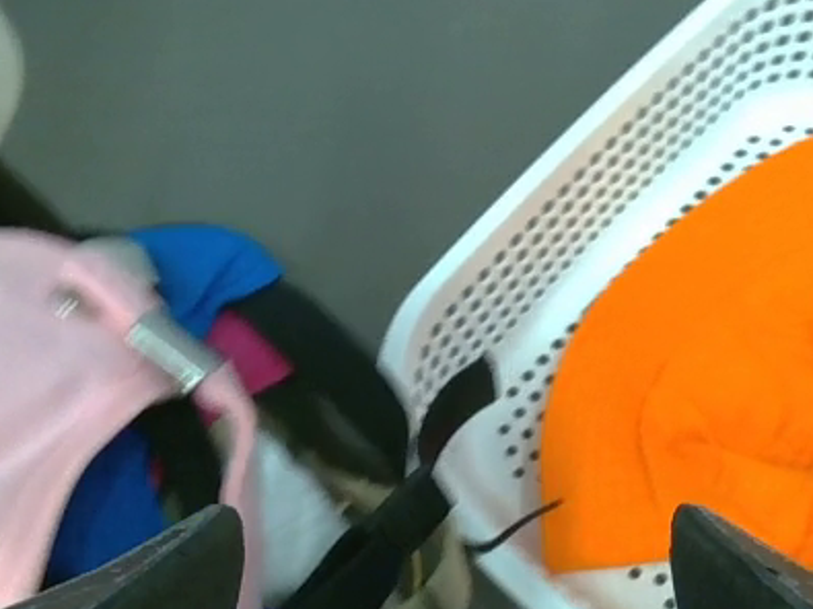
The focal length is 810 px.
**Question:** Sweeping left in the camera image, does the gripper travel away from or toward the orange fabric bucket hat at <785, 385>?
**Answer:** away from

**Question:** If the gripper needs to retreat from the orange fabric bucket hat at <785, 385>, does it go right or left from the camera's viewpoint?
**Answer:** left

